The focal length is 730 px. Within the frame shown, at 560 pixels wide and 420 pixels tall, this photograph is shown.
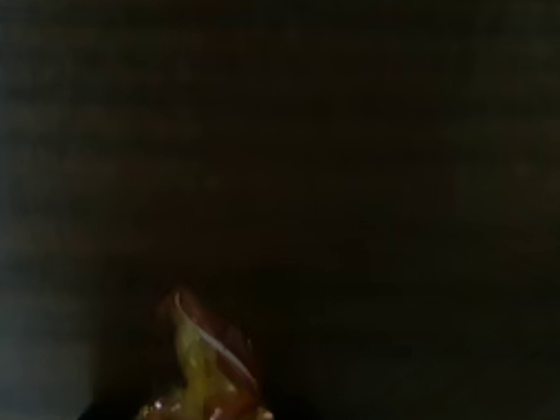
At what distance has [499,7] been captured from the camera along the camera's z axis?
7.5cm

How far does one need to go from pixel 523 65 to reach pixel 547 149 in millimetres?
11

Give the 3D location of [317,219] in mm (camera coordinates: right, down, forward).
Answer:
(4, 1, 84)

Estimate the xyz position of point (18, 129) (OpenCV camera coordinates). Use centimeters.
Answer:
(-2.8, -0.9, 7.5)

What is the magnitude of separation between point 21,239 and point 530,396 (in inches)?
2.69

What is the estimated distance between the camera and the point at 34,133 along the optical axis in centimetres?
7.5

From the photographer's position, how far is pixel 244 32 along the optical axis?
0.07m

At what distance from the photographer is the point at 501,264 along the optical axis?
89 mm

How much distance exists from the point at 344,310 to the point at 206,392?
0.063 feet

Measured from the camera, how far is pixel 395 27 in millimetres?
74

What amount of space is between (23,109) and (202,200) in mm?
22

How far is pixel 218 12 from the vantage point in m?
0.07

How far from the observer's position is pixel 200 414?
0.274 feet

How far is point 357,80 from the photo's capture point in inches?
3.01

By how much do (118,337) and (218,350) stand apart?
13 millimetres

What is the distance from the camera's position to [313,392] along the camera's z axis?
9.5cm

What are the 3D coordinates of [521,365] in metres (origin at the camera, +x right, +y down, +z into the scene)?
(0.031, 0.020, 0.097)

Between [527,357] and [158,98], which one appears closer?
[158,98]

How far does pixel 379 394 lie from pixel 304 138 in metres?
0.04
